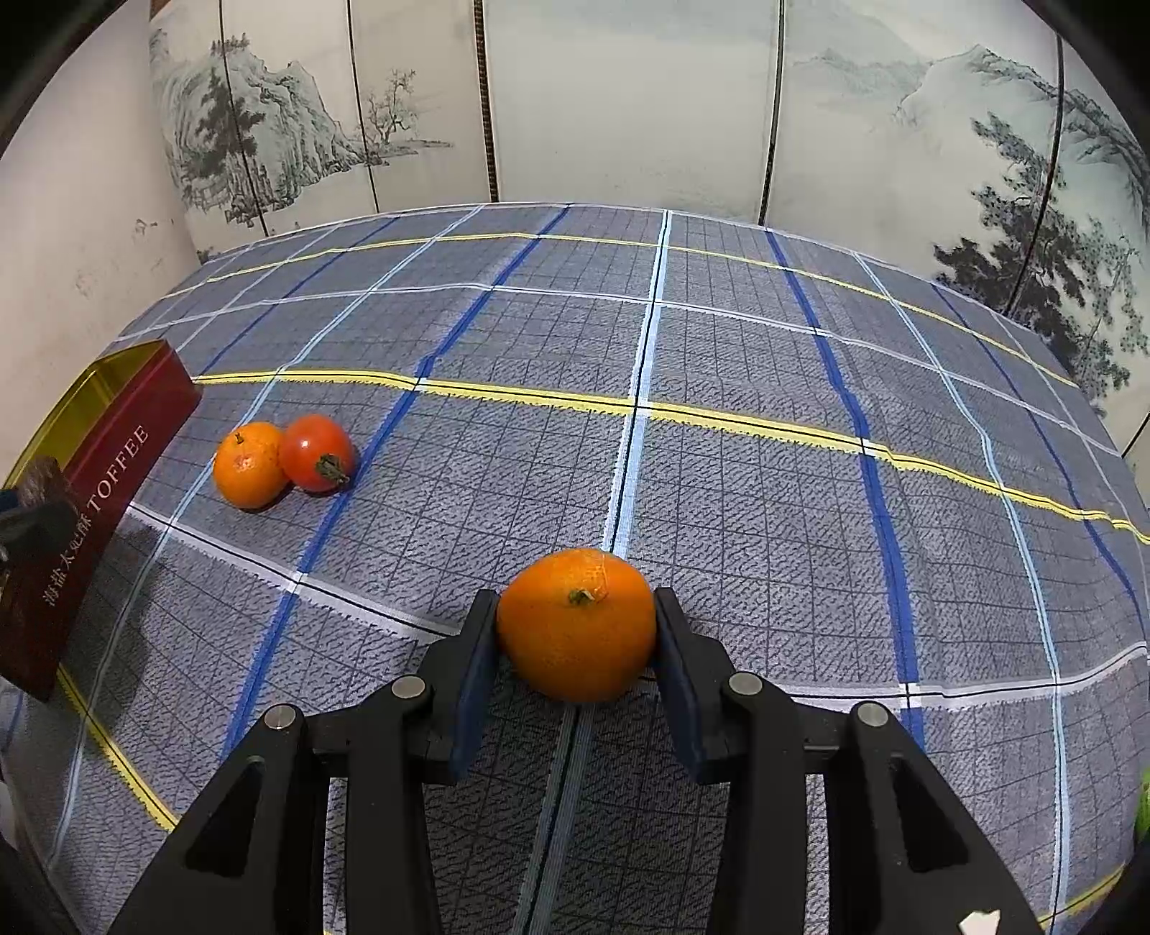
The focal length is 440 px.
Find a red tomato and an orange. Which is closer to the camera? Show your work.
Red tomato: at (317, 452), depth ≈ 14.3 cm
Orange: at (576, 615), depth ≈ 9.5 cm
Depths: 9.5 < 14.3
Closer to the camera: orange
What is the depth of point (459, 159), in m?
0.681
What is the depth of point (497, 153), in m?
0.628
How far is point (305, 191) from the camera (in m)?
0.900
